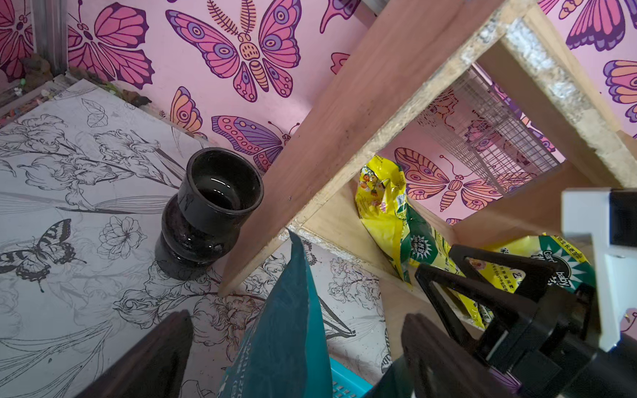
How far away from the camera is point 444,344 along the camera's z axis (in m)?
0.082

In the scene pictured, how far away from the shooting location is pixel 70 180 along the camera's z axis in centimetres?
32.3

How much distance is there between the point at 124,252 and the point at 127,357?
0.340 m

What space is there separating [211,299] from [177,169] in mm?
237

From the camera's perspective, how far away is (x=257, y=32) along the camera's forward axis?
0.418 metres

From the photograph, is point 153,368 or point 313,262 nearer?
point 153,368

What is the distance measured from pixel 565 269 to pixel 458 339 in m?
0.271

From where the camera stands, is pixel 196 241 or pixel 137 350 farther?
pixel 196 241

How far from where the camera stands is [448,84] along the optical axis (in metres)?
0.157

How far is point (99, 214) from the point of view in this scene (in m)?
0.325

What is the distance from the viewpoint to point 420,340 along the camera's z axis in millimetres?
89

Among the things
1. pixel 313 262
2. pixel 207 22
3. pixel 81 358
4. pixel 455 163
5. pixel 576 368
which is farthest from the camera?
pixel 455 163

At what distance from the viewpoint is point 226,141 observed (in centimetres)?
56.0

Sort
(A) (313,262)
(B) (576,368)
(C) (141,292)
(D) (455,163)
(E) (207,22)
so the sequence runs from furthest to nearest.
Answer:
1. (D) (455,163)
2. (A) (313,262)
3. (E) (207,22)
4. (C) (141,292)
5. (B) (576,368)

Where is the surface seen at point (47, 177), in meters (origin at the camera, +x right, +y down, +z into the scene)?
(-0.377, -0.028, 0.307)

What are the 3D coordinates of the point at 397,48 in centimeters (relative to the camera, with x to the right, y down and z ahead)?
(6.7, -12.3, 21.5)

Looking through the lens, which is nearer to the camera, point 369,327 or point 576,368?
point 576,368

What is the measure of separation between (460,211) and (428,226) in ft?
1.458

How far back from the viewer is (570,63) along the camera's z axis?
0.504ft

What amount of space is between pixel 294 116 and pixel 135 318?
423 mm

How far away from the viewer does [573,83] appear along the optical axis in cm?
15.7

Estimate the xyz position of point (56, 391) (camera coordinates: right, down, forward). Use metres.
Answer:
(-0.259, 0.179, 0.228)

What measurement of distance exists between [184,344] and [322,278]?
17.85 inches
